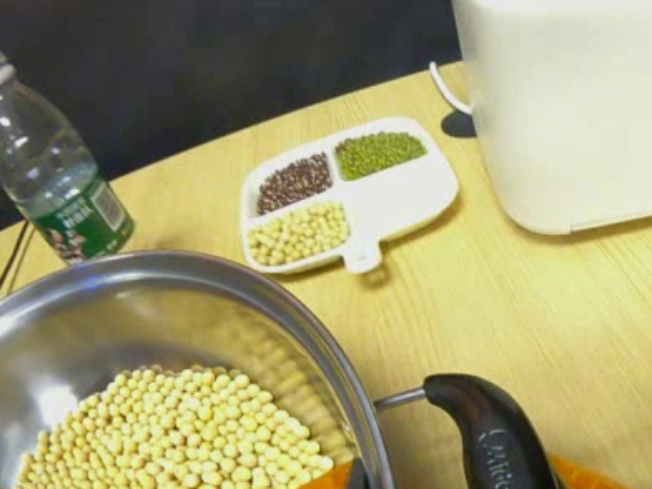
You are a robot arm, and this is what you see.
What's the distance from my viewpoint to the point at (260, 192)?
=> 0.416 m.
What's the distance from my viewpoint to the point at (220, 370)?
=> 0.222 m.
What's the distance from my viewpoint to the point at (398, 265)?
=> 0.308 m.
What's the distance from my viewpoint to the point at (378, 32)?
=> 0.565 m.
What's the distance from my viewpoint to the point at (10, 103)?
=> 0.261 m.
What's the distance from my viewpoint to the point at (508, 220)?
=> 0.302 m.
